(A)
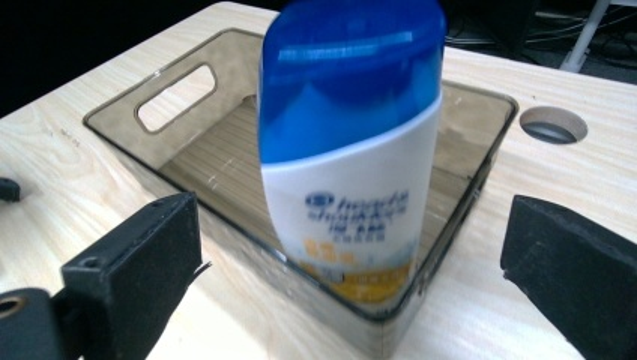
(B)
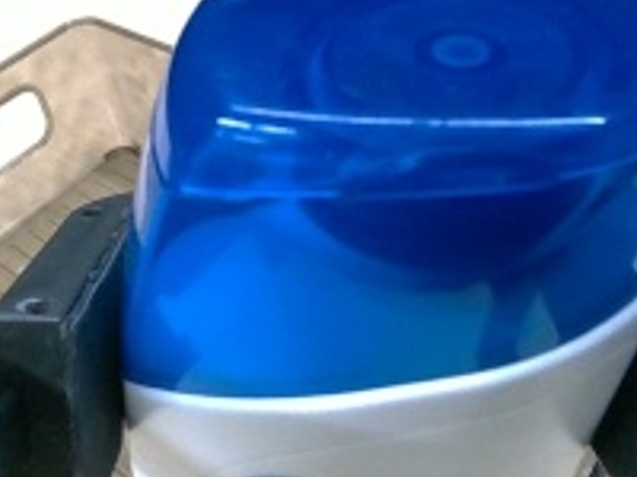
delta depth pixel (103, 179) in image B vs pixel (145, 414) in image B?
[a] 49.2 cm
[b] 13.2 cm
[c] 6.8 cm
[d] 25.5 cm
d
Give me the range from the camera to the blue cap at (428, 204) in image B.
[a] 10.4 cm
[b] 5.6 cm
b
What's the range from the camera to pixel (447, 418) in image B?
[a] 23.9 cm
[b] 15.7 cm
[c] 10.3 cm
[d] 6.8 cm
d
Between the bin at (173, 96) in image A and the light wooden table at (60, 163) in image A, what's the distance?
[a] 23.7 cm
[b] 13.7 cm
b
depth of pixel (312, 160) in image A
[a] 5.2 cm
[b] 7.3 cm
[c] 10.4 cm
c
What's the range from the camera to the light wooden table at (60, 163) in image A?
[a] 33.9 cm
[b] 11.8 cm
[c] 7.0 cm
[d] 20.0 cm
a
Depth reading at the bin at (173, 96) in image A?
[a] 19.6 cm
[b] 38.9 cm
b
